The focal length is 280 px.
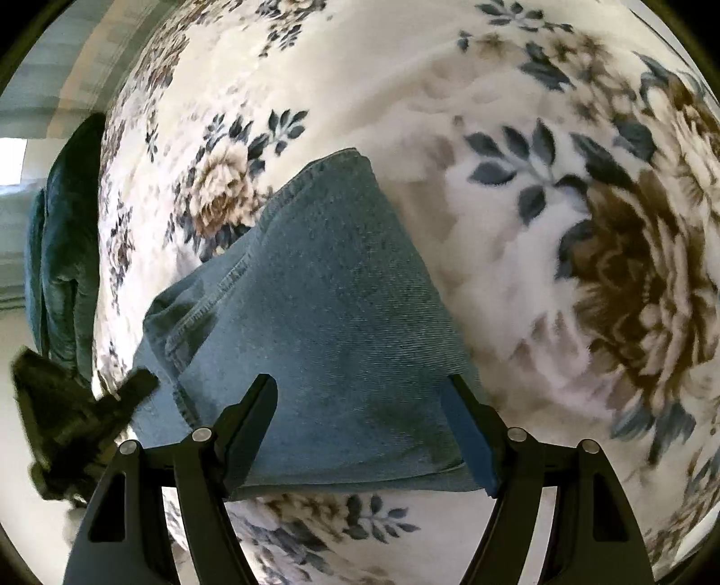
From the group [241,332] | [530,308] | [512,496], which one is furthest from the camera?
[241,332]

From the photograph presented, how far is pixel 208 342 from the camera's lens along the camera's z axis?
0.234 metres

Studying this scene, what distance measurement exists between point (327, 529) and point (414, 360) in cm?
22.4

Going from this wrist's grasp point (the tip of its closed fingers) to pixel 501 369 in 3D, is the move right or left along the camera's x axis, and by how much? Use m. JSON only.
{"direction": "right", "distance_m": 0.086}

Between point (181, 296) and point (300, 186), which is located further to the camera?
point (181, 296)

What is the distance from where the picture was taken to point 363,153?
18.5cm

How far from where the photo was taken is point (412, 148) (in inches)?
6.67

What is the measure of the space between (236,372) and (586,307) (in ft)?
0.856

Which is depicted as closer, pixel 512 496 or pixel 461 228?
pixel 512 496

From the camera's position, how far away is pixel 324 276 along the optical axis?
0.514 feet

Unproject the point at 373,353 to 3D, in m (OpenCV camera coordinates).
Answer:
(0.008, 0.027, 0.156)

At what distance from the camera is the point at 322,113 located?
0.196 m

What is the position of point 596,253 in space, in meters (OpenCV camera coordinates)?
(0.145, -0.031, 0.123)

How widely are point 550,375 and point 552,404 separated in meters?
0.021

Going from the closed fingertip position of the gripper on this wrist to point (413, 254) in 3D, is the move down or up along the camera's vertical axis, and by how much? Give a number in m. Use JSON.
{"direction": "up", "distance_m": 0.064}

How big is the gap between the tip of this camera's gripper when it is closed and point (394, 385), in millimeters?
32

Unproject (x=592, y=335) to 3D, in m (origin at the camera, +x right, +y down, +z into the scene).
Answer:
(0.141, 0.019, 0.125)

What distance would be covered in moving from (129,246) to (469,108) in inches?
22.02

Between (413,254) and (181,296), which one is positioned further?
(181,296)

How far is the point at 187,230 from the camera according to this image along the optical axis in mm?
281

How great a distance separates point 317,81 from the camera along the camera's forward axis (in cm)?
19.6

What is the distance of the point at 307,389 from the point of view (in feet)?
0.584

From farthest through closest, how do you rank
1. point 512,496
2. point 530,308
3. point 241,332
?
point 241,332, point 530,308, point 512,496

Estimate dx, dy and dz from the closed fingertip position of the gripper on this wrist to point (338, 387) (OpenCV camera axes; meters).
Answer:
(-0.014, 0.015, 0.039)

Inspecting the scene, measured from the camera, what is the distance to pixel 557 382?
0.449 ft

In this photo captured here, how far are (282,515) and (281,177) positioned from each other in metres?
0.357

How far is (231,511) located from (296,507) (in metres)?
0.177
